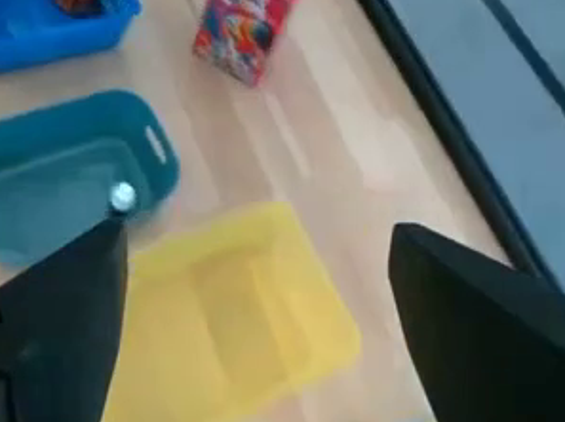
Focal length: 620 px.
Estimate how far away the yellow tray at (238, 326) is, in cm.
45.5
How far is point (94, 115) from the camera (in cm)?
50.3
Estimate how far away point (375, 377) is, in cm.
48.0
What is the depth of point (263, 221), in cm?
47.3
